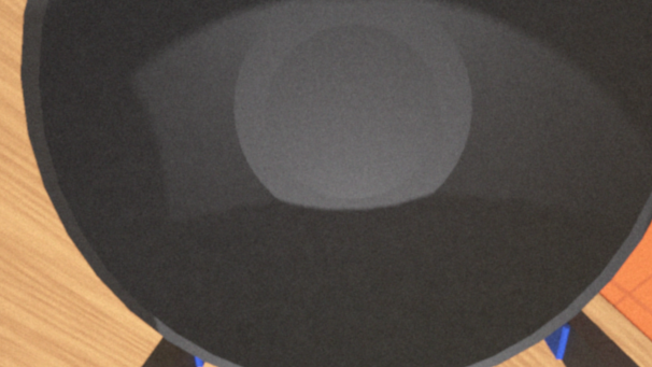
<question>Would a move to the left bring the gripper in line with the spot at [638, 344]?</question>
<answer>no</answer>
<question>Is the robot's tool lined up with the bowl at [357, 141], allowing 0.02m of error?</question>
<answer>no</answer>
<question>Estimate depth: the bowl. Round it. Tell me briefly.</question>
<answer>The camera is 0.11m from the bowl.</answer>
